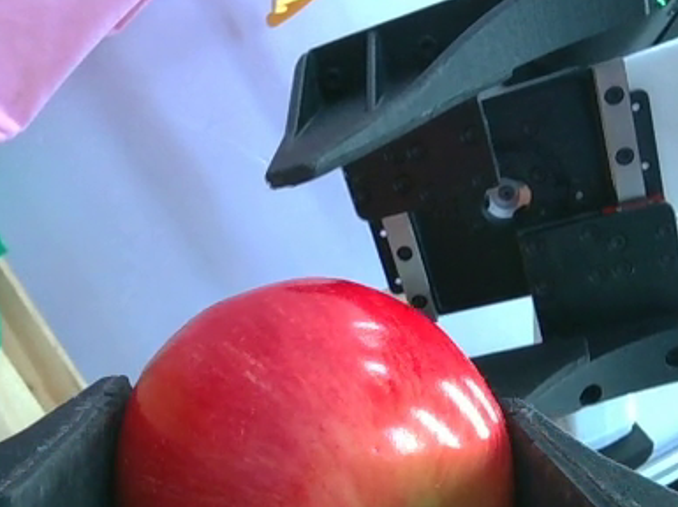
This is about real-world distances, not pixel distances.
How far would I have to move to get from the spot at [432, 102] to the spot at [2, 9] in a straight line?
Answer: Approximately 29.5 centimetres
Identify whichever of the spot at [2, 9] and the spot at [472, 386] lies farther from the camera.
Answer: The spot at [2, 9]
Work out which of the spot at [300, 231] and the spot at [428, 486] is closer to the camera.
Answer: The spot at [428, 486]
Which is at less depth: the spot at [294, 405] or the spot at [432, 102]?
Answer: The spot at [294, 405]
